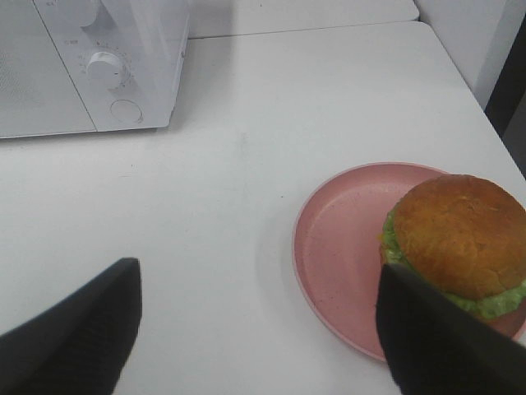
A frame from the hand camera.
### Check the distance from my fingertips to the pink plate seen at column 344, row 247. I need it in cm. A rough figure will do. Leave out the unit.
29

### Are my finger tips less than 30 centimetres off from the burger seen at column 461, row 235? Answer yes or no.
Yes

